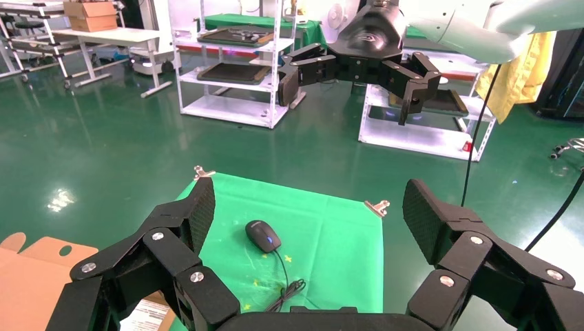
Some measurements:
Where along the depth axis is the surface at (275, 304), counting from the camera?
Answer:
The depth of the surface at (275, 304) is 23.0 inches.
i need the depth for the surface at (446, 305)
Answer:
The photo places the surface at (446, 305) at a depth of 3.0 inches.
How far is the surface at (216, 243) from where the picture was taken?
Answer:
In this image, the depth of the surface at (216, 243) is roughly 27.8 inches.
